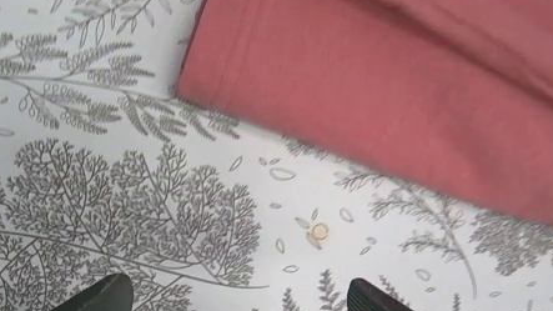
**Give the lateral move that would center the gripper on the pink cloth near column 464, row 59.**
Right 3.9 inches

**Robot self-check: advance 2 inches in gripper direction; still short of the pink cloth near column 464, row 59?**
Yep

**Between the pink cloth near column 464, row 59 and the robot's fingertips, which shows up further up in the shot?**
The pink cloth near column 464, row 59

